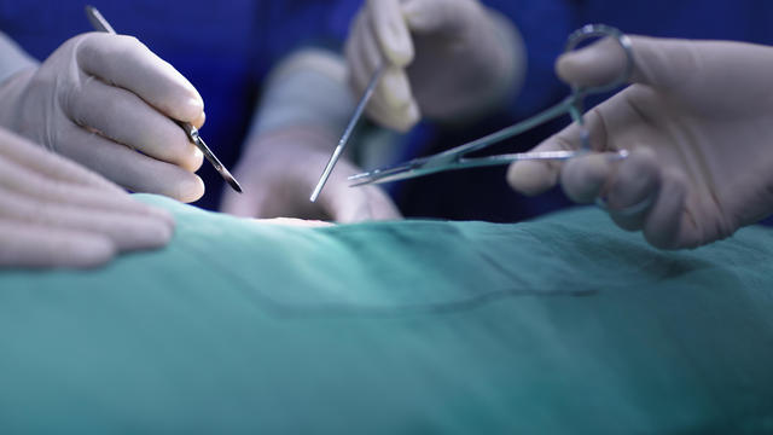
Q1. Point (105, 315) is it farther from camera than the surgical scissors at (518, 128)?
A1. no

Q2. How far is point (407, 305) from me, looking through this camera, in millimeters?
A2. 331

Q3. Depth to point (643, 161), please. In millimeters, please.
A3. 350

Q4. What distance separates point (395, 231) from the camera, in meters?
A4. 0.377

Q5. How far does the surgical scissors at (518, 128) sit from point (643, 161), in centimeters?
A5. 6.0

